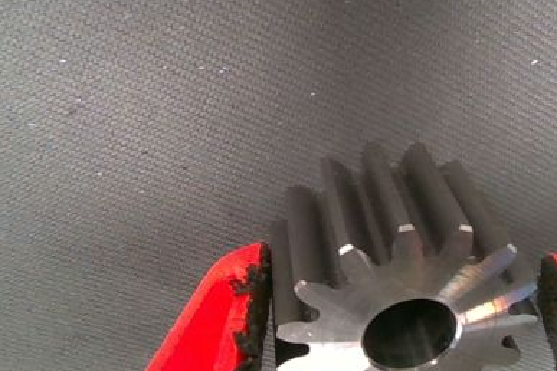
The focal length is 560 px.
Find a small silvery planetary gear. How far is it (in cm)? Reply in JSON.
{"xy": [400, 286], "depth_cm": 7.9}
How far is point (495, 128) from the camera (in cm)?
10.0
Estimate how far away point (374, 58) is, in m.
0.090
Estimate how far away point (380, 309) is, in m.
0.080
